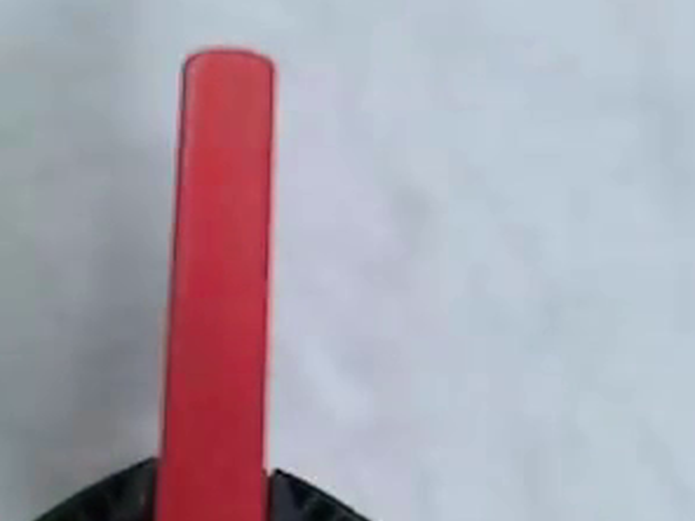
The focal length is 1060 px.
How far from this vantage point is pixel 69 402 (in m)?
0.148

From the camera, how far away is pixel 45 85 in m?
0.126

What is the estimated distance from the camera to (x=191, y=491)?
3.92 inches

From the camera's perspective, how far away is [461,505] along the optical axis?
162 mm

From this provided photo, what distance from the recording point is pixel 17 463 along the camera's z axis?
0.152 meters

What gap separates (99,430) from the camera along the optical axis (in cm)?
15.1
